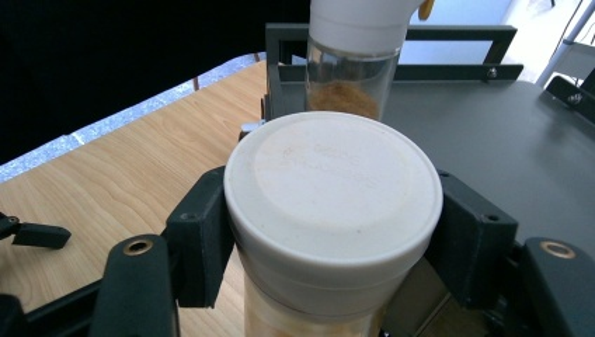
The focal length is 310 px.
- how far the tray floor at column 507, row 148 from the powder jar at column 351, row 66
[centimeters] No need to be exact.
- ~16cm
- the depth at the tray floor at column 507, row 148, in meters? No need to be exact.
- ~0.25m
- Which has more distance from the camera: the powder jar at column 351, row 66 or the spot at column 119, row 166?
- the spot at column 119, row 166
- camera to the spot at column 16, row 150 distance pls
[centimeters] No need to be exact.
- ~100cm
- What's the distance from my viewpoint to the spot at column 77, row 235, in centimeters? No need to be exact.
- ~32cm
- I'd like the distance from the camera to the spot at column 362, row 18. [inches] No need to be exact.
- ~6in
